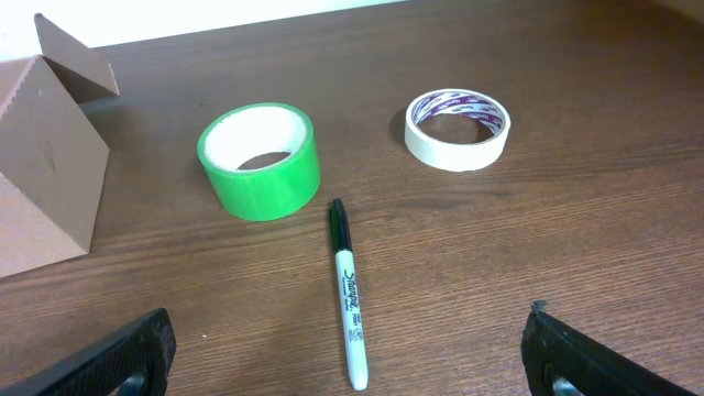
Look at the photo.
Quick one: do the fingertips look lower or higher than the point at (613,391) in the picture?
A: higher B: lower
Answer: A
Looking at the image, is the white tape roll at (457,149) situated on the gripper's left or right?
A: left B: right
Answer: B
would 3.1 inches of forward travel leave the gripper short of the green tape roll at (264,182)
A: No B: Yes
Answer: B
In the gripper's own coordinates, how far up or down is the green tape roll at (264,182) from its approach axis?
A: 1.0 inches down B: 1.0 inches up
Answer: A
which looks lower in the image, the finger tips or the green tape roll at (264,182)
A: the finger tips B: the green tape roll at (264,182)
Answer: A
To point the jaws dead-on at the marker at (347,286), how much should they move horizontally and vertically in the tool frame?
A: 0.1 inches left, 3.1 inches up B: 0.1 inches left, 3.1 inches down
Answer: B
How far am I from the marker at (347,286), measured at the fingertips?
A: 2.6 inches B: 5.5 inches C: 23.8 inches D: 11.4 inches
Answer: B
